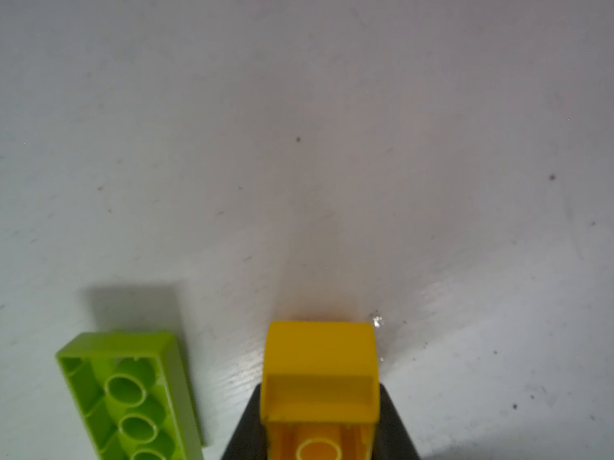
Operator: how much sideways and how much vertical for the gripper to target the lime green brick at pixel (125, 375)
Use cm.
Robot: left 5.9 / up 1.4
Operator: What is the depth value of the lime green brick, in cm?
Robot: 8.6
